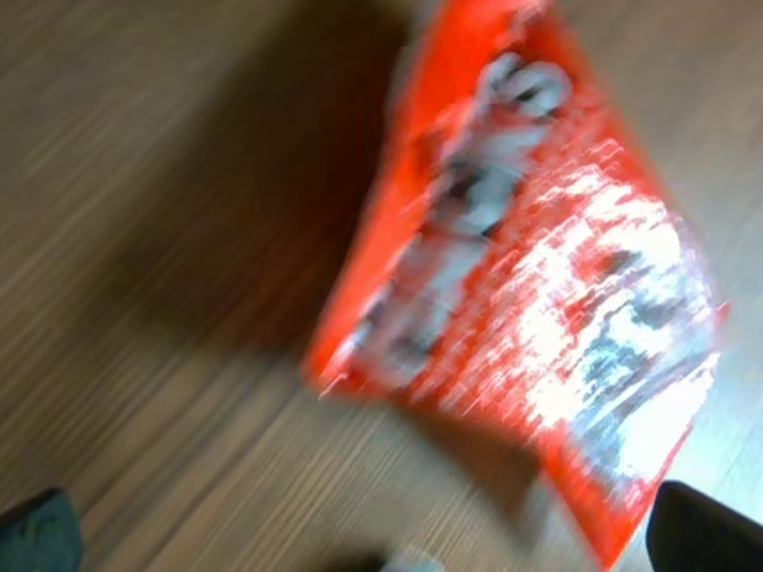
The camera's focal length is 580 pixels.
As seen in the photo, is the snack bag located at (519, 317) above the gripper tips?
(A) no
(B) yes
B
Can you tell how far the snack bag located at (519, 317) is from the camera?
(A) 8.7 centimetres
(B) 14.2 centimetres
B
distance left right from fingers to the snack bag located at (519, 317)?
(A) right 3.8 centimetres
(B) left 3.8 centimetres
A
